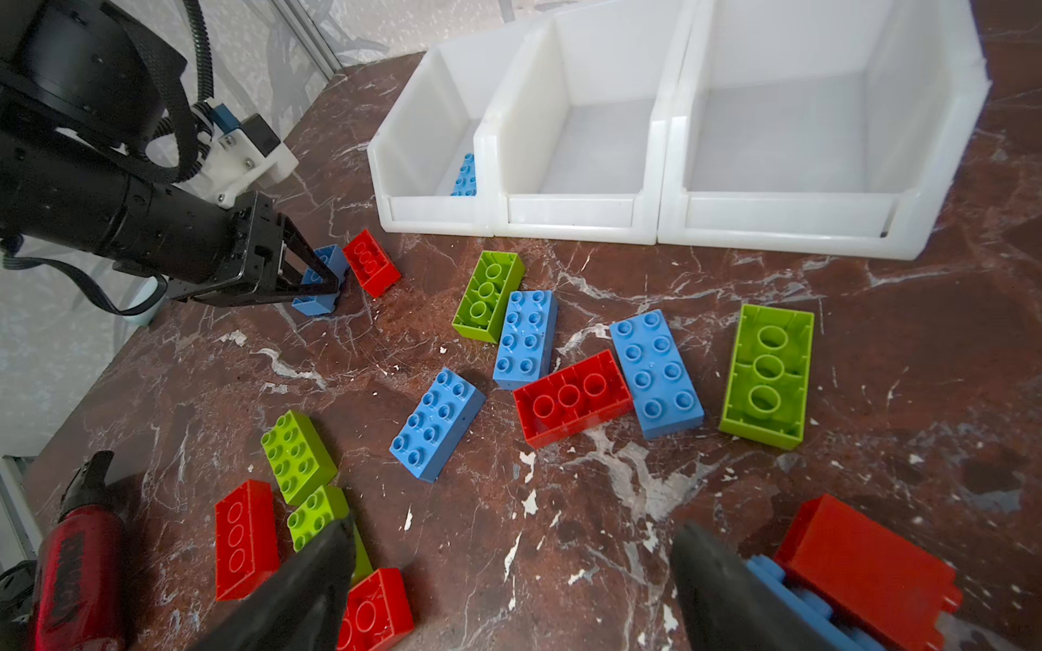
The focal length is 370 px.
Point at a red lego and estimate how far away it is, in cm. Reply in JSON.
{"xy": [884, 584], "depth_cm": 13.2}
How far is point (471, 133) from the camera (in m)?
0.407
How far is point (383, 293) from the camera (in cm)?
34.6
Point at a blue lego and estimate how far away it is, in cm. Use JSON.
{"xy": [522, 362], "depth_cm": 23.5}
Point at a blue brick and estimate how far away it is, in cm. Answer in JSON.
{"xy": [432, 432], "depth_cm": 23.8}
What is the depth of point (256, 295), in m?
0.276
